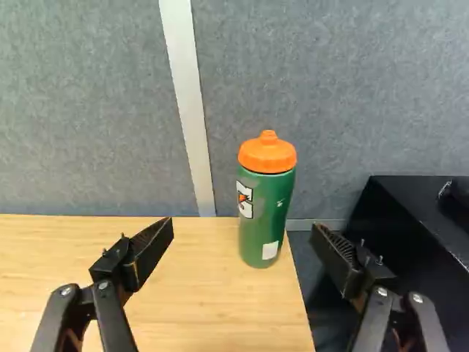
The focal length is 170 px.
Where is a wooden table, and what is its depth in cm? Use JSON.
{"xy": [197, 308], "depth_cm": 24.8}
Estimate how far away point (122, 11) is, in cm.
22.5
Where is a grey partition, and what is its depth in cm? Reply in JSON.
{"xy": [96, 103], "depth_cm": 28.9}
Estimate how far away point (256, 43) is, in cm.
24.9
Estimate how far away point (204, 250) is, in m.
0.33
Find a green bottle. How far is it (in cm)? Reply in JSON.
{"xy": [264, 213], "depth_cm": 22.1}
